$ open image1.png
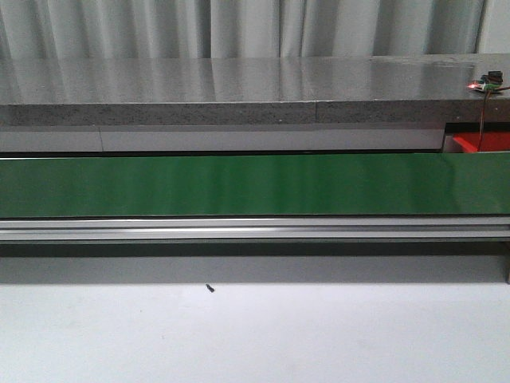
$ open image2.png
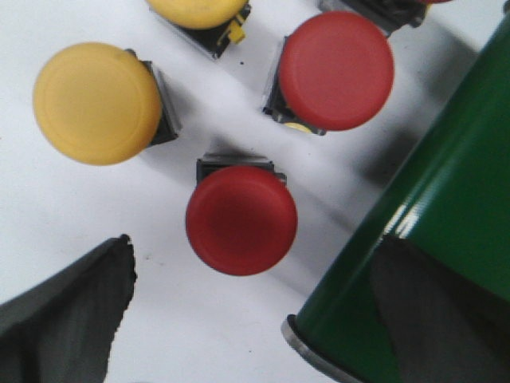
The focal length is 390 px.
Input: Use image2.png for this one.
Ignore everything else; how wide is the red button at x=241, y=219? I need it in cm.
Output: 3.8
